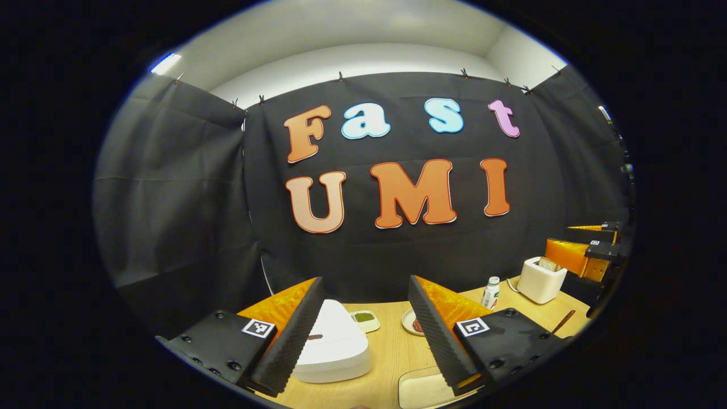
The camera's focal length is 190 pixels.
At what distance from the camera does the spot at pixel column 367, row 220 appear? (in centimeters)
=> 79
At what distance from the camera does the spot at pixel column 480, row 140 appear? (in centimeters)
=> 66
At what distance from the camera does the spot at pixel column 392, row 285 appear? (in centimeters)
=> 78
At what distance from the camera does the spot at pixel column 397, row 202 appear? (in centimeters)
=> 76
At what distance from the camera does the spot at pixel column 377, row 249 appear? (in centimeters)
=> 79
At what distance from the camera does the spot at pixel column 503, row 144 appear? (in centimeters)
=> 63
